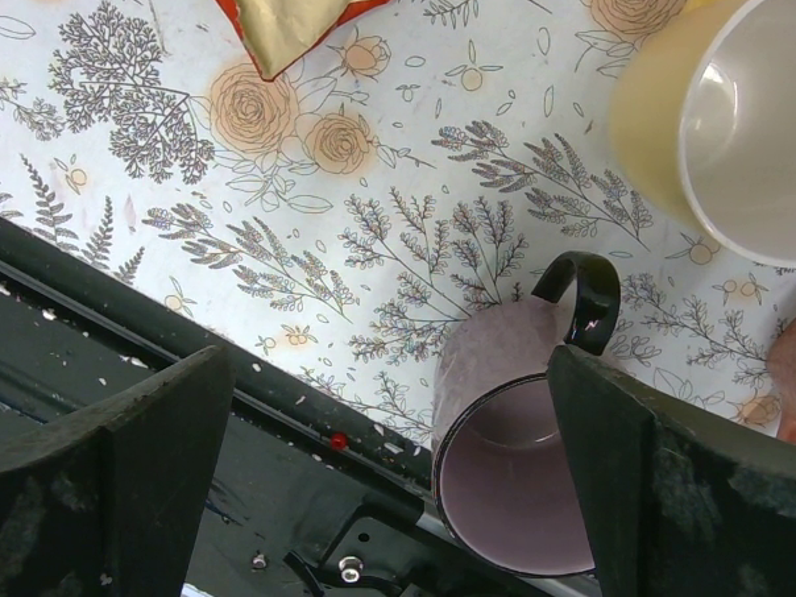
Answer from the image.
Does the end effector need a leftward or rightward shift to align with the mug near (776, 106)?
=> Right.
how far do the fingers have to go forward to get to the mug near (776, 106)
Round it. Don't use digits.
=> Five inches.
